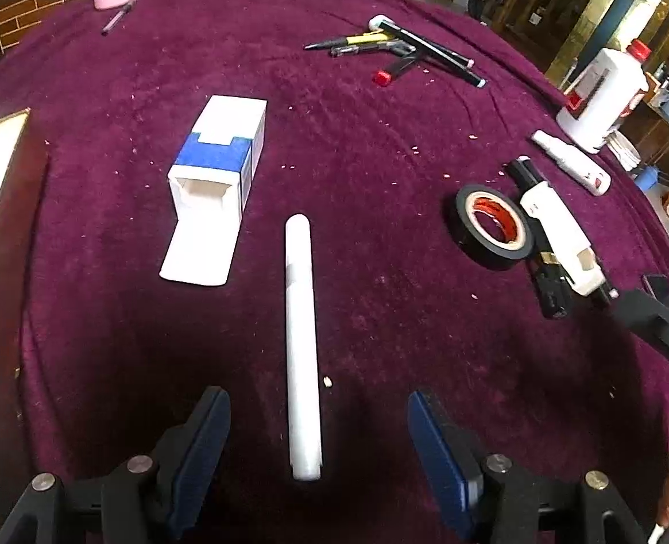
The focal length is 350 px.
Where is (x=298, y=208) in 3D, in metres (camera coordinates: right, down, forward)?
(-0.020, -0.037, 0.201)

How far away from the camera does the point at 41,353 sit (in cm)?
12.2

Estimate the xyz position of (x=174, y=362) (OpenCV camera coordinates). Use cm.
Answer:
(-7.0, 3.9, 13.9)

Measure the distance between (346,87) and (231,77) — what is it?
101mm

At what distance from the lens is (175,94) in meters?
0.238

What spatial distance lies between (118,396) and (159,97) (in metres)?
0.228

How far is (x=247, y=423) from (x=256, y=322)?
0.047 meters

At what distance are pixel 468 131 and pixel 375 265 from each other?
7.78 inches

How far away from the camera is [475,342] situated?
18.1 centimetres

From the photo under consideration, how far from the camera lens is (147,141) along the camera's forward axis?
0.205m

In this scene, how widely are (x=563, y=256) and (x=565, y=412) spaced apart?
113 mm

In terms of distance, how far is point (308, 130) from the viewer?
0.241 m

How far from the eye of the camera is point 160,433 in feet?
0.399

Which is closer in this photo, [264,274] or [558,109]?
[264,274]

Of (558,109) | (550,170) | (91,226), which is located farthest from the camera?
(558,109)

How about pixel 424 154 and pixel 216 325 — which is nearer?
pixel 216 325

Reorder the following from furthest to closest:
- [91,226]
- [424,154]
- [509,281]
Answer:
[424,154], [509,281], [91,226]

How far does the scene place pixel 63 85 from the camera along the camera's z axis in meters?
0.226

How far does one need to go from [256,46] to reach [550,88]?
19.03 inches

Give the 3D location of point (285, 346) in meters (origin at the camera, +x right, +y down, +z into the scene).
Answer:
(-0.022, 0.033, 0.155)

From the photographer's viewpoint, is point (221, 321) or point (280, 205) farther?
point (280, 205)

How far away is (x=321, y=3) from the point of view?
424 millimetres

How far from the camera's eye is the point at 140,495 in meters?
0.057
